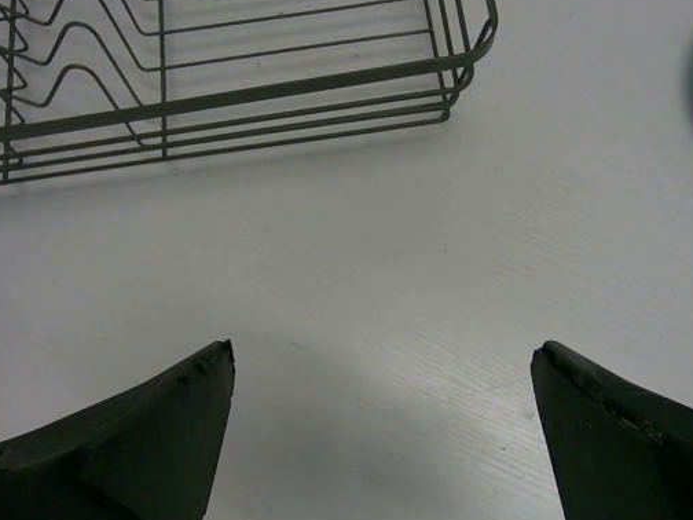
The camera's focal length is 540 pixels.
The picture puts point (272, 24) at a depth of 406 mm.
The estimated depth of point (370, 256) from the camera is 353 mm.
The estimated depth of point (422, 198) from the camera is 360 mm.
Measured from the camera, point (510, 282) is 339 mm away.
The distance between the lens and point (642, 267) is 332 mm.
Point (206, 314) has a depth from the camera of 354 mm.
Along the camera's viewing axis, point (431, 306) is 340 mm out.
